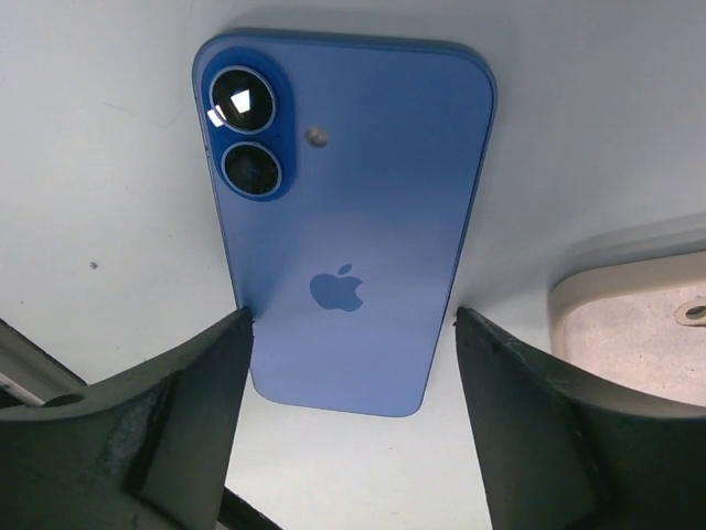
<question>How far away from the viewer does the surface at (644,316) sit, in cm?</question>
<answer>about 13.6 cm</answer>
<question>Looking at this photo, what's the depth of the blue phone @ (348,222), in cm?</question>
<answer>about 12.2 cm</answer>
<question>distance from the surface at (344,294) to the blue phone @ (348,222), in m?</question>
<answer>about 0.028 m</answer>
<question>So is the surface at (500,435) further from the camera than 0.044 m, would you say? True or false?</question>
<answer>true</answer>
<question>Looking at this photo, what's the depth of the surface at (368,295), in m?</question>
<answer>about 0.139 m</answer>
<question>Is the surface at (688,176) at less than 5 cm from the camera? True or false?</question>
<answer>false</answer>
